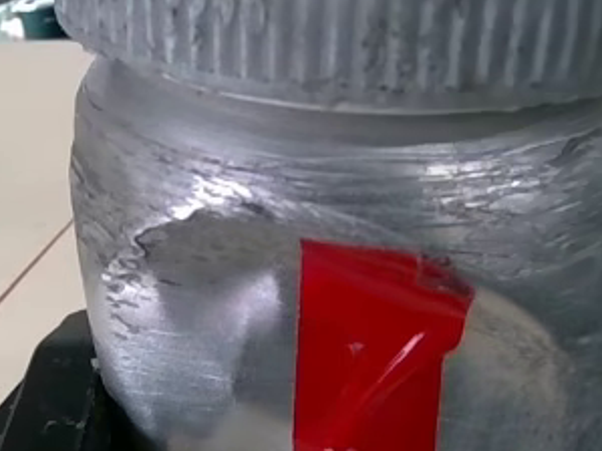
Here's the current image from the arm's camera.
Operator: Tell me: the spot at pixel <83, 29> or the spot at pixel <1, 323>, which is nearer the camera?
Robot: Should be the spot at pixel <83, 29>.
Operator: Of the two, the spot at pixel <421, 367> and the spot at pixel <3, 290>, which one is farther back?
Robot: That would be the spot at pixel <3, 290>.
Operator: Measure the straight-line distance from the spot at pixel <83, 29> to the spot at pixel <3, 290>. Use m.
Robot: My estimate is 0.327 meters.
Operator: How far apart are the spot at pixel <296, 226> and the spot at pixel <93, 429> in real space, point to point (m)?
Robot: They're about 0.027 meters apart.
